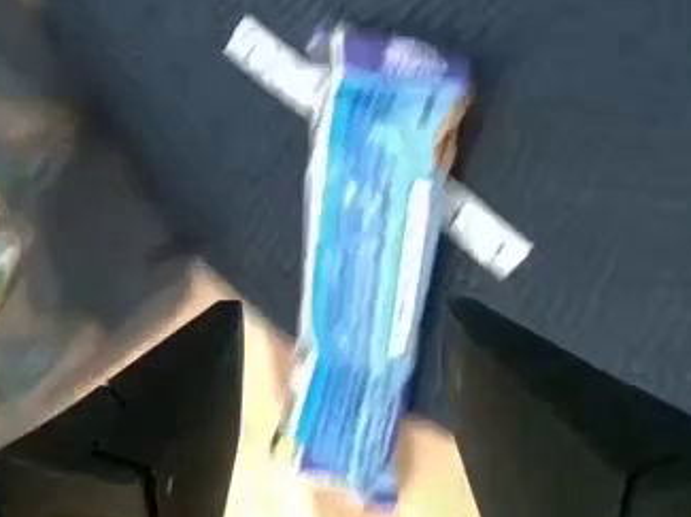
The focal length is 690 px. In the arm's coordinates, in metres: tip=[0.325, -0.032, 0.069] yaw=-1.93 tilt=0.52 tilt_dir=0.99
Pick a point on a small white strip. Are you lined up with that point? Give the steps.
Small white strip: pixel (275, 60)
Where the gripper would land: (470, 225)
Offset right in the image ≈ -0.056 m
Offset up in the image ≈ 0.041 m
Image right, in the arm's axes = (cos(yaw), sin(yaw)) = (cos(-1.93), sin(-1.93)) = (-0.352, -0.936)
Image up, in the arm's axes = (-sin(yaw), cos(yaw)) = (0.936, -0.352)
Move = offset right × image right + offset up × image up = -0.056 × (-0.352, -0.936) + 0.041 × (0.936, -0.352) = (0.058, 0.038) m
New position = tip + move = (0.325, -0.032) + (0.058, 0.038) = (0.383, 0.006) m
Length of the move = √(0.058² + 0.038²) = 0.069 m
Lined up (within 0.02 m)? 0.069 ≥ 0.02, so no
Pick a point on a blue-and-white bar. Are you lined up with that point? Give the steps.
Blue-and-white bar: pixel (373, 239)
Where the gripper would land: (470, 225)
Offset right in the image ≈ -0.020 m
Offset up in the image ≈ -0.001 m
Image right, in the arm's axes = (cos(yaw), sin(yaw)) = (cos(-1.93), sin(-1.93)) = (-0.352, -0.936)
Image up, in the arm's axes = (-sin(yaw), cos(yaw)) = (0.936, -0.352)
Move = offset right × image right + offset up × image up = -0.020 × (-0.352, -0.936) + (-0.001) × (0.936, -0.352) = (0.006, 0.019) m
New position = tip + move = (0.325, -0.032) + (0.006, 0.019) = (0.331, -0.013) m
Length of the move = √(0.006² + 0.019²) = 0.01992 m
Lined up (within 0.02 m)? 0.01992 < 0.02, so yes
